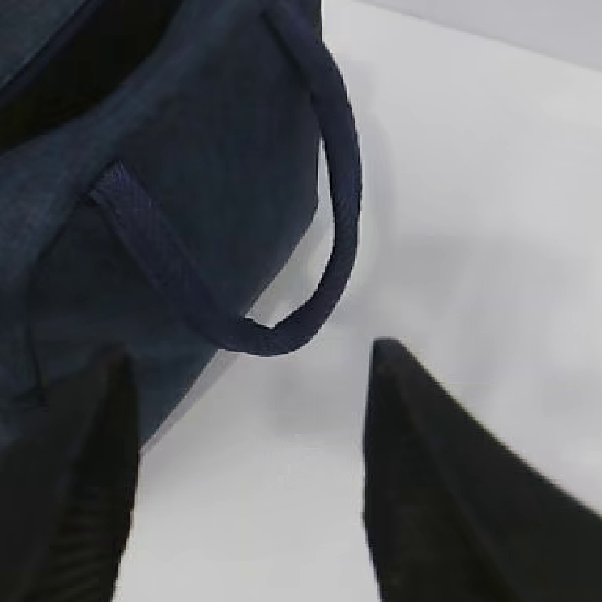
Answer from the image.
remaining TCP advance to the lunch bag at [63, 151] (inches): 6
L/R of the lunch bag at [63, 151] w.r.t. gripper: left
